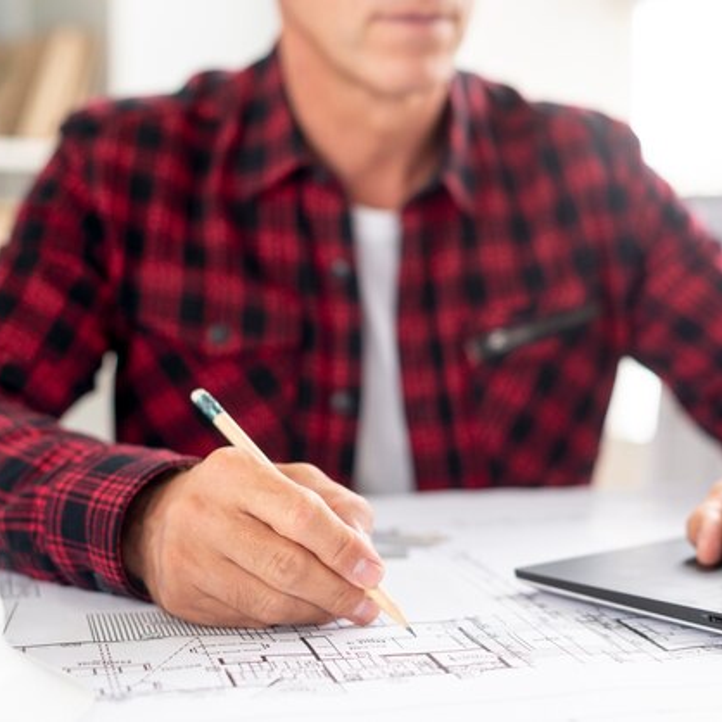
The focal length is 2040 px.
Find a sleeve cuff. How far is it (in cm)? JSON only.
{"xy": [102, 515], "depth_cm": 107.6}
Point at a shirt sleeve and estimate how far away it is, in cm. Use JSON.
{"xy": [37, 384], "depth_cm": 142.2}
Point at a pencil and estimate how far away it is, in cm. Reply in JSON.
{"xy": [258, 453], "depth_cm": 100.1}
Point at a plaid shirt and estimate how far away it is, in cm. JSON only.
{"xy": [284, 316], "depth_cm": 149.8}
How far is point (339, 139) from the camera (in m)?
1.565
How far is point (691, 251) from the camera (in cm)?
160.8
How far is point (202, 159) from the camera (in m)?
1.544
